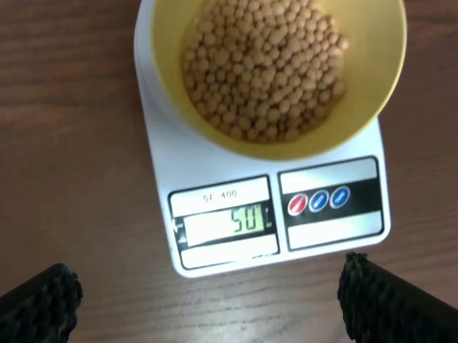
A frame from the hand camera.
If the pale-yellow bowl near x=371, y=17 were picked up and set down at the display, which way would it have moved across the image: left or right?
left
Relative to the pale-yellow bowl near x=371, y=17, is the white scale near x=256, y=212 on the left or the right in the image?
left
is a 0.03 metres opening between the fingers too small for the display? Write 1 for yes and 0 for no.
0
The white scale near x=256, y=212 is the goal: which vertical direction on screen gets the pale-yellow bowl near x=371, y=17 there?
down
